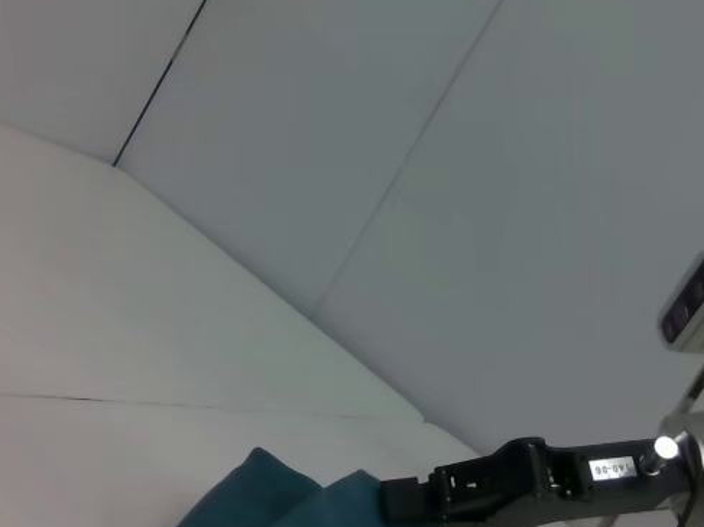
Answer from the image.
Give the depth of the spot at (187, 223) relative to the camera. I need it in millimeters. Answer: 1101 millimeters
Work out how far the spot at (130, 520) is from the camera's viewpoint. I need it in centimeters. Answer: 41.6 centimeters
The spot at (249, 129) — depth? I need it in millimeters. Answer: 1084 millimeters
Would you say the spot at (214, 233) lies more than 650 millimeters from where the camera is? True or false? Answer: true
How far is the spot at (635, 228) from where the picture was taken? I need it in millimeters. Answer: 816 millimeters
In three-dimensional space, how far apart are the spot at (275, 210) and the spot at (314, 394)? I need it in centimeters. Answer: 35.1 centimeters
